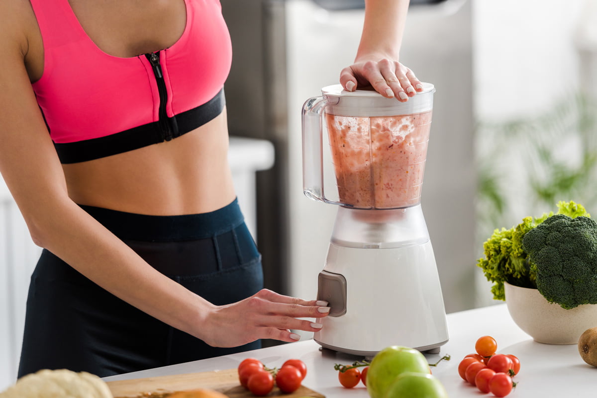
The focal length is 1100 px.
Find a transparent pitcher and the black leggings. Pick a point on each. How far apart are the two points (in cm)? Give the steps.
Transparent pitcher: pixel (367, 146), depth: about 149.5 cm
Black leggings: pixel (124, 327), depth: about 163.6 cm
Difference across the image: about 44.0 cm
Depth difference = 163.6 - 149.5 = 14.1 cm
Total distance = sqrt(difference across the image^2 + depth difference^2) = sqrt(44.0^2 + 14.1^2) = 46.2 cm
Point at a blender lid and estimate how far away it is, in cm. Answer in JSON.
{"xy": [365, 92], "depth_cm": 146.9}
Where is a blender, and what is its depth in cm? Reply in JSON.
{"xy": [374, 219], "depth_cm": 149.6}
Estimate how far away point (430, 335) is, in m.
1.495
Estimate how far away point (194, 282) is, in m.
1.659
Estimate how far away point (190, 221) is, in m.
1.661
